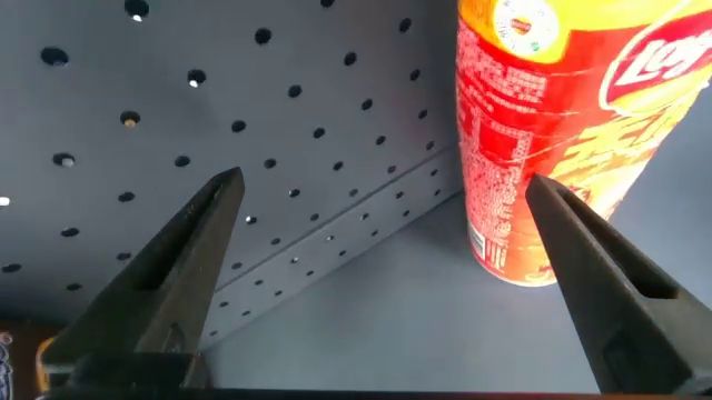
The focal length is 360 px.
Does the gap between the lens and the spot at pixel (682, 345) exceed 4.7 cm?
Yes.
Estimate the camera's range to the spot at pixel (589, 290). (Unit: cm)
It's 9.3 cm away.
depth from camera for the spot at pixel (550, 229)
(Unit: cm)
It's 11.2 cm away.
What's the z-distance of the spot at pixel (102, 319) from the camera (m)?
Looks like 0.070 m.
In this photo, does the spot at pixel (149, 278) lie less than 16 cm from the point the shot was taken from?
Yes.
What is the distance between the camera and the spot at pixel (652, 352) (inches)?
2.8 in from the camera.
